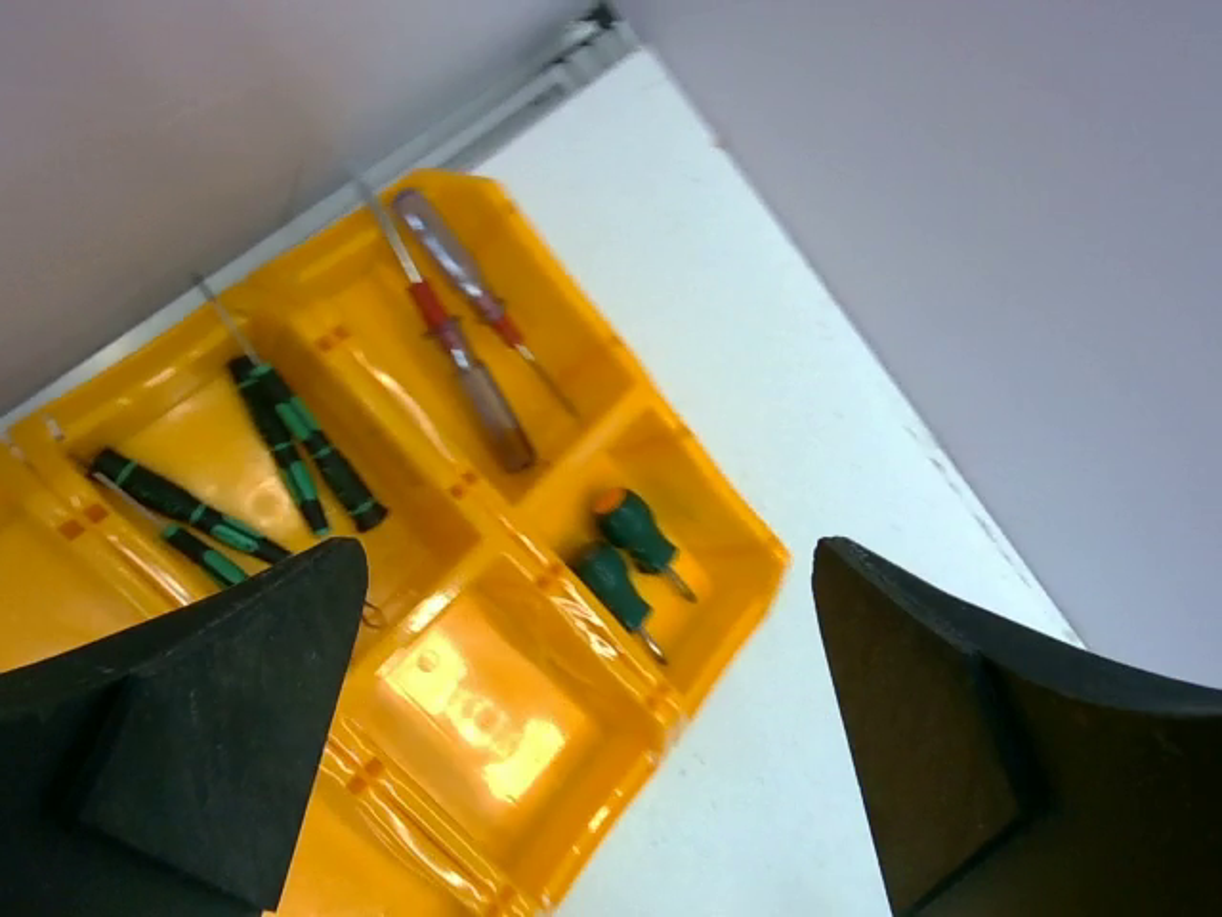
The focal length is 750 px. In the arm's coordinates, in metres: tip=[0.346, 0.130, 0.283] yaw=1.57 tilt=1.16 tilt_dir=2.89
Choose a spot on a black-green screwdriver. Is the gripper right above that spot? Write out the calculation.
Black-green screwdriver: pixel (625, 520)
Going straight down, the gripper lands at: (336, 596)
Offset right in the image ~ 0.155 m
Offset up in the image ~ 0.046 m
Image right, in the arm's axes = (cos(yaw), sin(yaw)) = (cos(1.57), sin(1.57)) = (0.001, 1.000)
Image up, in the arm's axes = (-sin(yaw), cos(yaw)) = (-1.000, 0.001)
Move = offset right * image right + offset up * image up = 0.155 * (0.001, 1.000) + 0.046 * (-1.000, 0.001) = (-0.046, 0.155) m
Goal = tip + move = (0.346, 0.130) + (-0.046, 0.155) = (0.300, 0.285) m
Length of the move = sqrt((-0.046)**2 + 0.155**2) = 0.162 m
Lined up (within 0.02 m)? 0.162 >= 0.02, so no
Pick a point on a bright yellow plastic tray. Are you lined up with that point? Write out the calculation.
Bright yellow plastic tray: pixel (503, 717)
Going straight down, the gripper lands at: (336, 596)
Offset right in the image ~ 0.095 m
Offset up in the image ~ -0.066 m
Image right, in the arm's axes = (cos(yaw), sin(yaw)) = (cos(1.57), sin(1.57)) = (0.001, 1.000)
Image up, in the arm's axes = (-sin(yaw), cos(yaw)) = (-1.000, 0.001)
Move = offset right * image right + offset up * image up = 0.095 * (0.001, 1.000) + (-0.066) * (-1.000, 0.001) = (0.066, 0.095) m
Goal = tip + move = (0.346, 0.130) + (0.066, 0.095) = (0.412, 0.225) m
Length of the move = sqrt(0.066**2 + 0.095**2) = 0.116 m
Lined up (within 0.02 m)? 0.116 >= 0.02, so no
